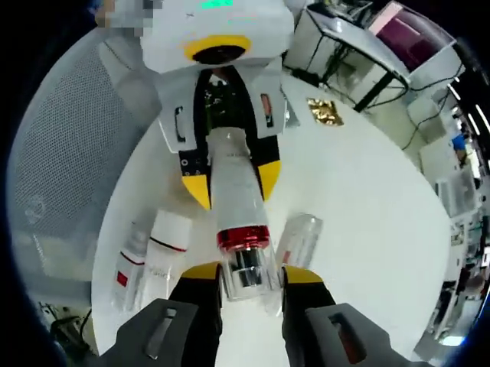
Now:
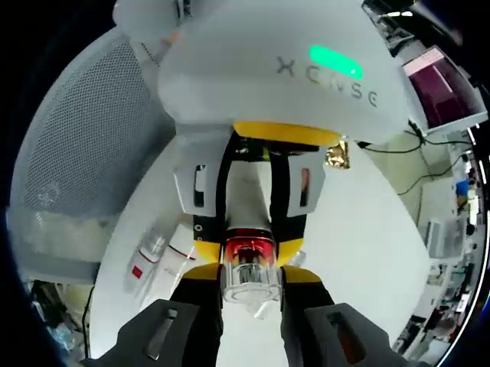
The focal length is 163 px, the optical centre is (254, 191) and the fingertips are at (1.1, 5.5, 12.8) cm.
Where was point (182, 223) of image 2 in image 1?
[162, 208]
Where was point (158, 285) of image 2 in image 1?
[146, 292]
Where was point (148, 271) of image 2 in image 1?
[135, 275]
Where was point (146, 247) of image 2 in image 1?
[128, 246]
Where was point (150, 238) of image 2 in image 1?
[132, 236]
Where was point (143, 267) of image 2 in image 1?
[128, 272]
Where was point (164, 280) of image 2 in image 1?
[152, 284]
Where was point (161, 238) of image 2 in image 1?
[143, 232]
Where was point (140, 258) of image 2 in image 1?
[123, 261]
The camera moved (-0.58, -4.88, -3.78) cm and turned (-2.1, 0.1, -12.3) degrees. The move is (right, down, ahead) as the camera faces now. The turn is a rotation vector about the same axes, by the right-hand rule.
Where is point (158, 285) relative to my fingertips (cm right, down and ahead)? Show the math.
Match in image 1: (146, 292)
Lens distortion: too large to triangulate
Estimated depth ≈ 16.5 cm
Right of the camera ≈ -13.1 cm
Down from the camera ≈ 12.9 cm
From the fingertips = (right, down, depth) − fingertips = (-13.1, 12.9, 16.5) − (1.1, 5.5, 12.8) = (-14.2, 7.4, 3.7) cm
Is that point where the fingertips would close? no
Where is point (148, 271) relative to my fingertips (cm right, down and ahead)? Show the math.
Match in image 1: (135, 275)
Lens distortion: too large to triangulate
Estimated depth ≈ 16.2 cm
Right of the camera ≈ -14.0 cm
Down from the camera ≈ 10.6 cm
From the fingertips = (right, down, depth) − fingertips = (-14.0, 10.6, 16.2) − (1.1, 5.5, 12.8) = (-15.1, 5.1, 3.4) cm
Is that point where the fingertips would close? no
